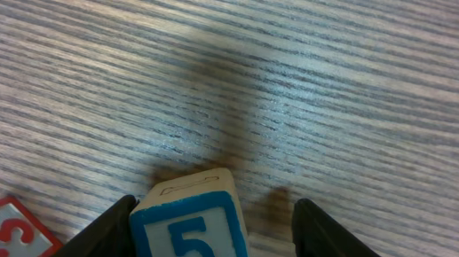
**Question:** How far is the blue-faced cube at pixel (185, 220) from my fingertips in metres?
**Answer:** 0.023 m.

